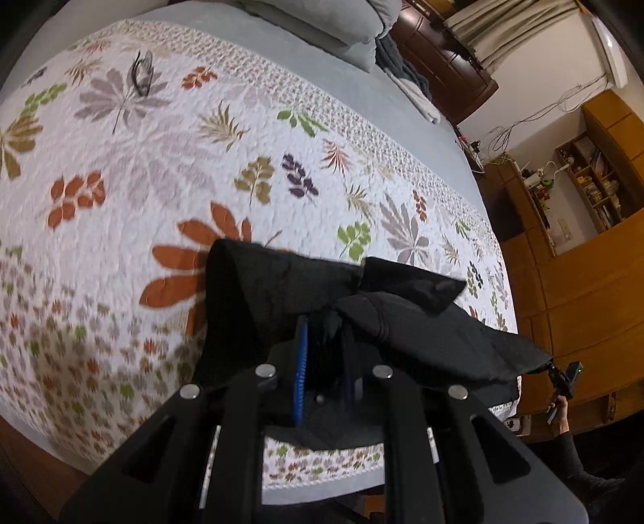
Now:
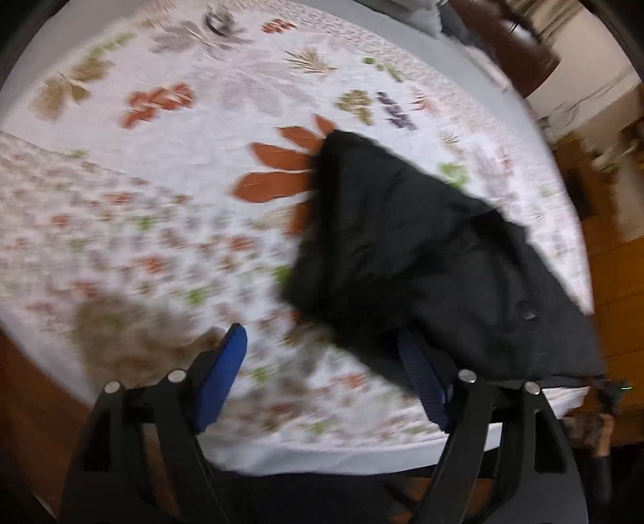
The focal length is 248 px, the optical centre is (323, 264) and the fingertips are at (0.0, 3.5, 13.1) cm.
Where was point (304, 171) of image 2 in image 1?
[200, 271]
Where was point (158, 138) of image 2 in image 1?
[76, 243]
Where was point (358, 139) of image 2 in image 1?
[241, 244]
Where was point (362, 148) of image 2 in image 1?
[247, 252]
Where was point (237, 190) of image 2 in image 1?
[144, 298]
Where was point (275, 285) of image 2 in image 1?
[180, 378]
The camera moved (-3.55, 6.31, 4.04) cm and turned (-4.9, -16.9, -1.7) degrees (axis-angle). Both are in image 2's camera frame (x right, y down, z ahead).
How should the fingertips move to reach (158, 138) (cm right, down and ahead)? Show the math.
In image 1: (76, 243)
Lens distortion: too large to triangulate
Depth ≈ 14.8 cm
Right of the camera ≈ -13.4 cm
Down from the camera ≈ -10.3 cm
From the fingertips = (right, down, depth) - fingertips = (-13.4, -10.3, 14.8) - (0.0, 3.5, 13.1) = (-13.4, -13.8, 1.7) cm
Between the fingers? no
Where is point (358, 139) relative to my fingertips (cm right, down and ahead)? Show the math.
In image 1: (241, 244)
Lens distortion: too large to triangulate
Depth ≈ 16.8 cm
Right of the camera ≈ 2.6 cm
Down from the camera ≈ -9.4 cm
From the fingertips = (right, down, depth) - fingertips = (2.6, -9.4, 16.8) - (0.0, 3.5, 13.1) = (2.6, -12.9, 3.7) cm
Between the fingers? no
